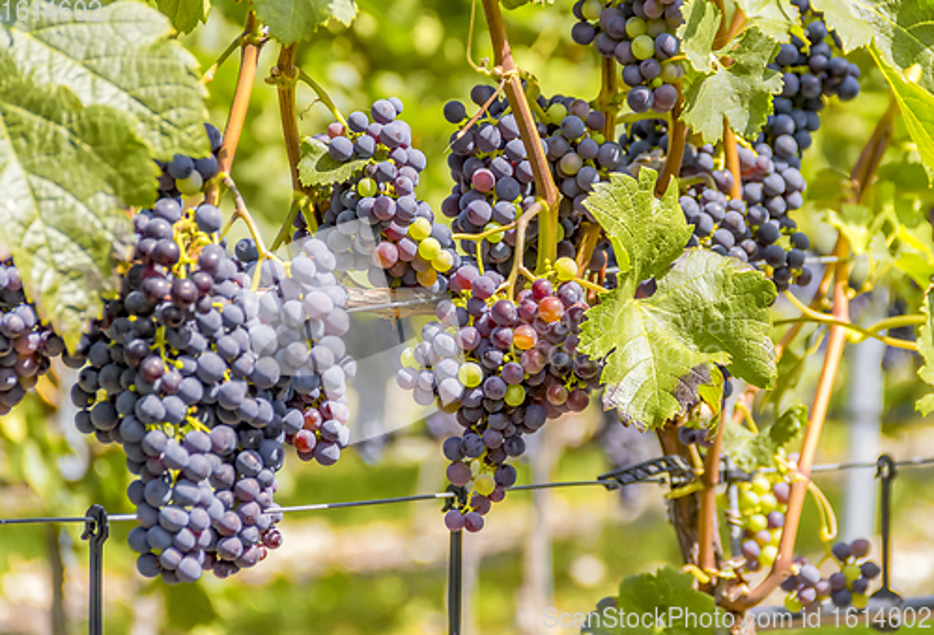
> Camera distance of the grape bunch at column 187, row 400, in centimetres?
about 56.0 centimeters
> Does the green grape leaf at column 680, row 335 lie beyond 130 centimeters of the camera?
no
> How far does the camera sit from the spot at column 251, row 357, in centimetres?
about 57.9 centimeters
